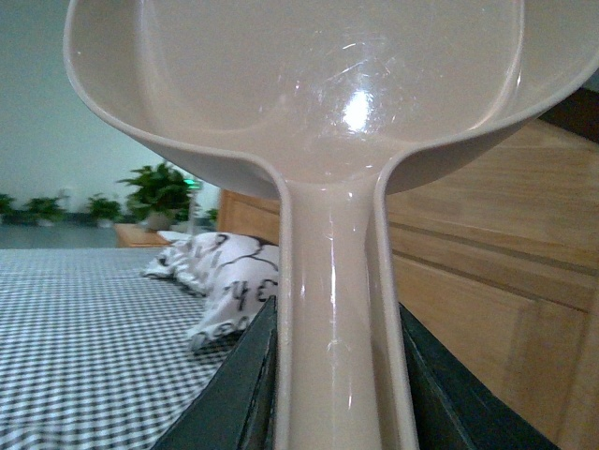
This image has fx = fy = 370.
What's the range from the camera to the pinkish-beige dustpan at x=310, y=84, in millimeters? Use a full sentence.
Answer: Looking through the camera, the pinkish-beige dustpan at x=310, y=84 is about 173mm away.
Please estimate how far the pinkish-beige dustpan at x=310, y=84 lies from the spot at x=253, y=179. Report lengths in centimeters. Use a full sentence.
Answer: In the real scene, the pinkish-beige dustpan at x=310, y=84 and the spot at x=253, y=179 are separated by 8.1cm, point to point.
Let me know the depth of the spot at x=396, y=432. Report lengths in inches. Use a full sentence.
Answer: Measured from the camera, the spot at x=396, y=432 is 2.9in away.
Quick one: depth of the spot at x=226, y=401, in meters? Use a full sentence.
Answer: The camera sees the spot at x=226, y=401 at a depth of 0.066m.
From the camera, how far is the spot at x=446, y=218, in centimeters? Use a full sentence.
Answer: From where the picture was taken, the spot at x=446, y=218 is about 67.4cm away.
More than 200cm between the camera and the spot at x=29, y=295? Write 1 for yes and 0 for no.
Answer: 0
